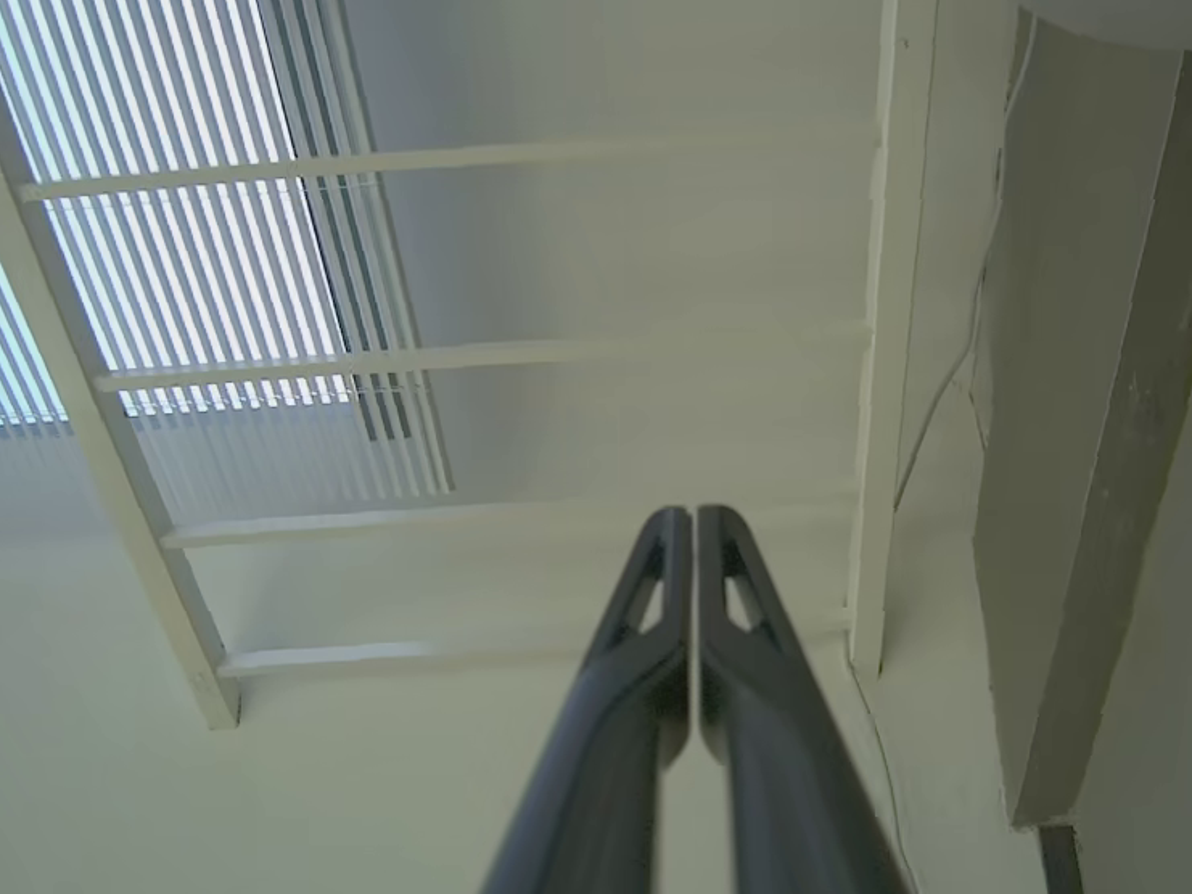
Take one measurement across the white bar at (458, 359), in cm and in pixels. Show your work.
Real size ≈ 84.0 cm
Opposite edges: (94, 382), (869, 334)
Apparent size = √((869 − 94)² + (382 − 334)²) = 776 px
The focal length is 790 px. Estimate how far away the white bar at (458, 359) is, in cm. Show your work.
Distance = focal length × real size / apparent size = 790 × 84.0 / 776 = 85.5 cm
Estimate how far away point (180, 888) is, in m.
0.99
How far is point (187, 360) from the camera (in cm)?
93.3
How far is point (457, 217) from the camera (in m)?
0.98
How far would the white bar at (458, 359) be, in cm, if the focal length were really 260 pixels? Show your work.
Distance = focal length × real size / apparent size = 260 × 84.0 / 776 = 28.1 cm
